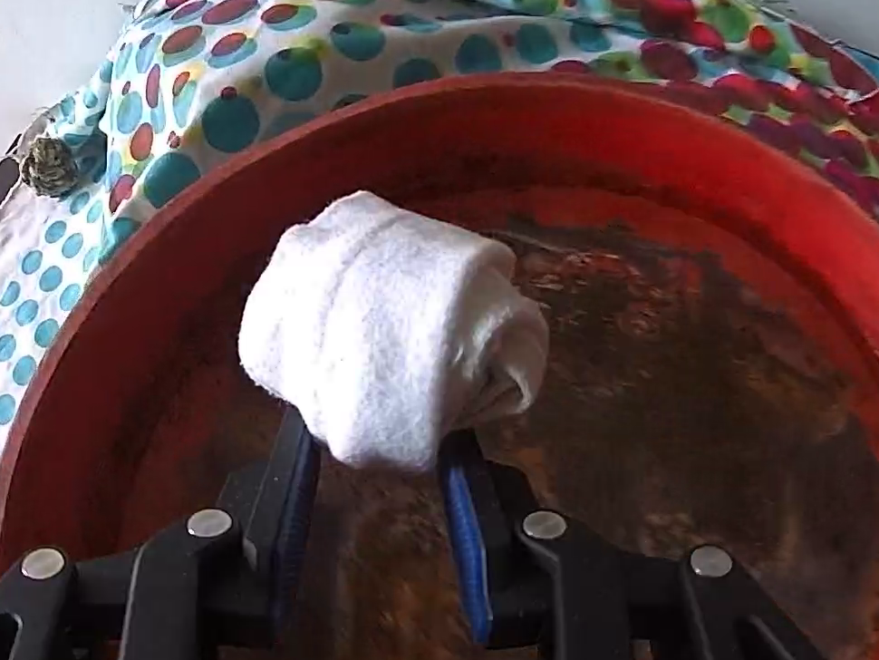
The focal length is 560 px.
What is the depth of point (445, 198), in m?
0.21
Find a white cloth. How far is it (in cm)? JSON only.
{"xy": [391, 324], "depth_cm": 9.6}
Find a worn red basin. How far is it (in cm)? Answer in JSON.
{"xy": [758, 381], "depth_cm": 15.5}
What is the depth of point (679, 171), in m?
0.19
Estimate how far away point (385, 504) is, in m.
0.15
